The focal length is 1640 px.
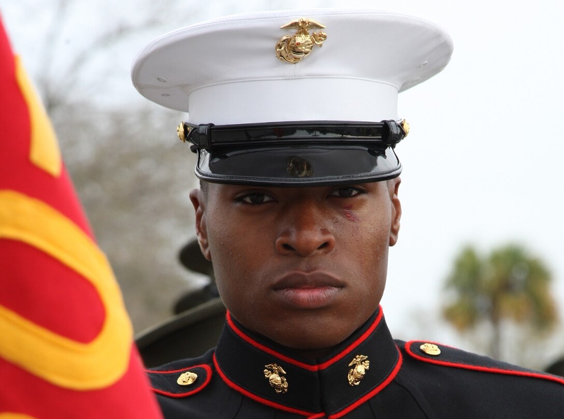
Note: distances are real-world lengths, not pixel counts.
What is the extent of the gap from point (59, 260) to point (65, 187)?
105mm

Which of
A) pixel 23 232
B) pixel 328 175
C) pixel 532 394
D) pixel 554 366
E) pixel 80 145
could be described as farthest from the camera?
pixel 80 145

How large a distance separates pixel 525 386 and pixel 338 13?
1.26m

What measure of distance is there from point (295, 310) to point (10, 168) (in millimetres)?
1967

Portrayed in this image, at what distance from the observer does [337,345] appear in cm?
438

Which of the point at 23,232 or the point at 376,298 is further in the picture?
the point at 376,298

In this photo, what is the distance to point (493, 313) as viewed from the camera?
33969 millimetres

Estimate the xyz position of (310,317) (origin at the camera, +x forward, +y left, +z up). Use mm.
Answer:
(4027, -71, -267)

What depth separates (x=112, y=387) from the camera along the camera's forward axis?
2.17m

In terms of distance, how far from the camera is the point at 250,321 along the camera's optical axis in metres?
4.27

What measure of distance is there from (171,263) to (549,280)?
374 inches

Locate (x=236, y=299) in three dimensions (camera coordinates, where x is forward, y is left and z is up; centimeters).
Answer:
(425, 12, -23)

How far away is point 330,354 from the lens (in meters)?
4.36

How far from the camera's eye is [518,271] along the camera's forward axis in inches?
1375

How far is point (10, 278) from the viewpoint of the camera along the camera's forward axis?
2.11m

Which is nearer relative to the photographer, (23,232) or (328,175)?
(23,232)

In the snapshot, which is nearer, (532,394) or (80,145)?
(532,394)

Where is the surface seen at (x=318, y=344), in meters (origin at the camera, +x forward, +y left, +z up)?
(4.11, -0.09, -0.34)

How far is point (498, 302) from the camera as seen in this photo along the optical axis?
34.8 m

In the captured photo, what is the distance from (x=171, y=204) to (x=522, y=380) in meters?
24.5

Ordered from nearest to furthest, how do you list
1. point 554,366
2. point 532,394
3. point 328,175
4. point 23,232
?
point 23,232
point 328,175
point 532,394
point 554,366

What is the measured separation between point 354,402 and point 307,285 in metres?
0.59

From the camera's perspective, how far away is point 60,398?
213cm
